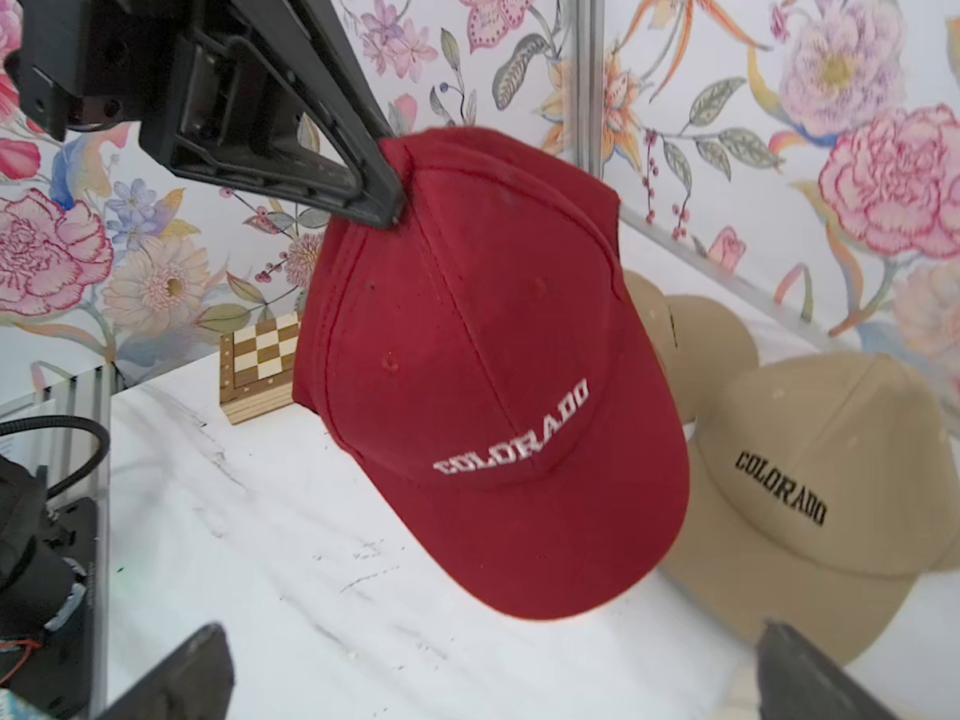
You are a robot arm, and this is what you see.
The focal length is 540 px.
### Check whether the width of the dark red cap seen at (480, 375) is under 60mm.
No.

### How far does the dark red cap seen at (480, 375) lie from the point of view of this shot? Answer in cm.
18.9cm.

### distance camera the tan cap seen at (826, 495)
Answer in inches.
15.1in.

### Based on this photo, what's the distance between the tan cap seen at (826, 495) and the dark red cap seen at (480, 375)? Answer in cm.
32.5cm.

